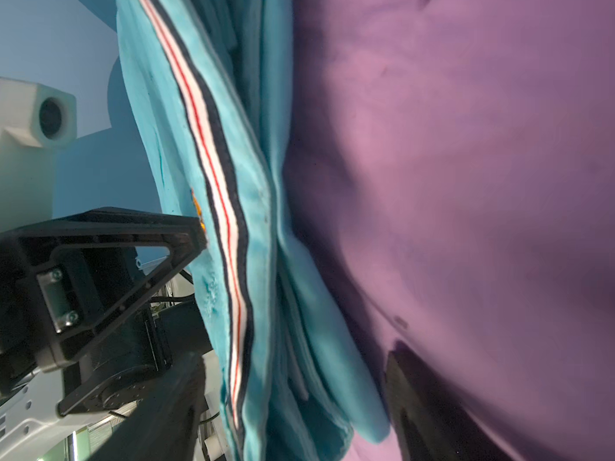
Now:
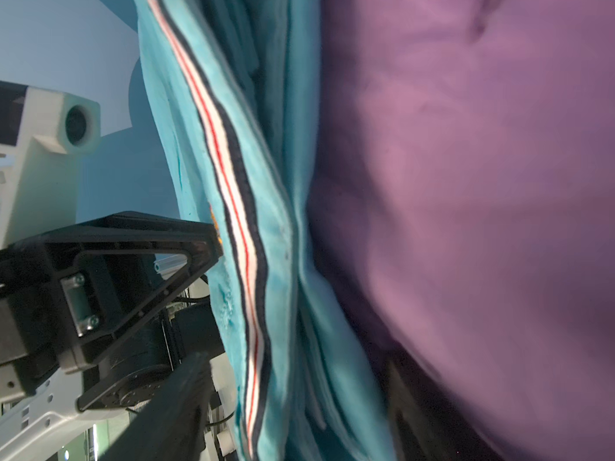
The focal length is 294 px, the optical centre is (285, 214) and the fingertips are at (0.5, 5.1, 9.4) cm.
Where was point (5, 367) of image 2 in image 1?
out of view
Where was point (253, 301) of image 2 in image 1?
[235, 271]
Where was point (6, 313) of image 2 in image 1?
out of view
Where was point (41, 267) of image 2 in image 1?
[15, 263]
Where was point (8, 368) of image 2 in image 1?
out of view
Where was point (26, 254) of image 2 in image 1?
out of view
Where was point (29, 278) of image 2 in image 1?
[2, 274]
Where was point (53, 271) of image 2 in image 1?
[28, 266]
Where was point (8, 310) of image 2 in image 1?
out of view
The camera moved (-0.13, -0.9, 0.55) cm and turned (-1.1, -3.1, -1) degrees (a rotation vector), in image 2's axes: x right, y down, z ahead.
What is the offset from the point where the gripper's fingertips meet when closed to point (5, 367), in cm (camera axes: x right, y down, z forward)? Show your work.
Same point in image 1: out of view, so can't triangulate
Depth ≈ 12.7 cm
Right of the camera ≈ -12.2 cm
Down from the camera ≈ 6.2 cm
Offset = (right, down, depth) − fingertips = (-12.2, 6.2, 12.7) − (0.5, 5.1, 9.4) = (-12.7, 1.1, 3.3) cm
Between the fingers? no
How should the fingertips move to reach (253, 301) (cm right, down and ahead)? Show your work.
Same point in image 1: (235, 271)
Lens distortion: small
Corrected for the turn = (235, 271) rotated by (1.1, 3.1, 1) degrees = (250, 264)
Disparity in y = 264 − 301 = -37 px
Pixels from centre = 264 − 214 = 50 px
Depth = (focal length × move down − pixels from centre × move ahead) / disparity = (294 × (-0.9) − 50 × 0.55) / (-37) = (-264.6 − 27.5) / (-37) = -292.1 / (-37) = 7.9 cm
Right of the camera = (x − centre x) × depth / focal length = (253 − 285) × 7.9 / 294 = -0.9 cm
Down from the camera = (y − centre y) × depth / focal length = (301 − 214) × 7.9 / 294 = 2.3 cm
Offset = (right, down, depth) − fingertips = (-0.9, 2.3, 7.9) − (0.5, 5.1, 9.4) = (-1.4, -2.8, -1.5) cm
Between the fingers? no
